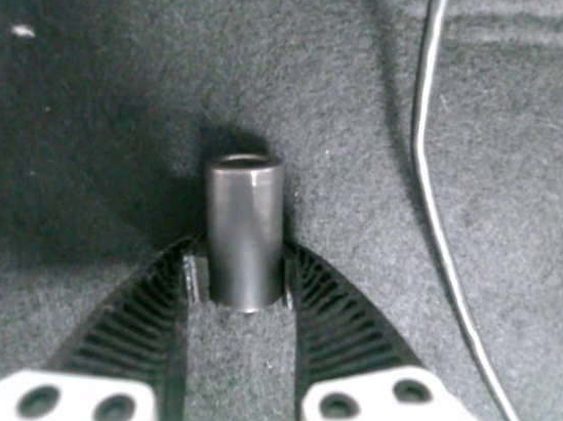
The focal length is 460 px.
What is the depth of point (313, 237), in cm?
12.7
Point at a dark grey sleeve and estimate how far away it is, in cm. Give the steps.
Position in the image: (245, 227)
Edge pixels: (244, 154), (244, 312)
Apparent span = 312 - 154 = 158 px
True span ~ 3.8 cm
Distance from the camera = focal length * true span / apparent span = 460 * 3.8 / 158 = 11.1 cm
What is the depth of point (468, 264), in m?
0.13
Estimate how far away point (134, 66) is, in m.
0.12
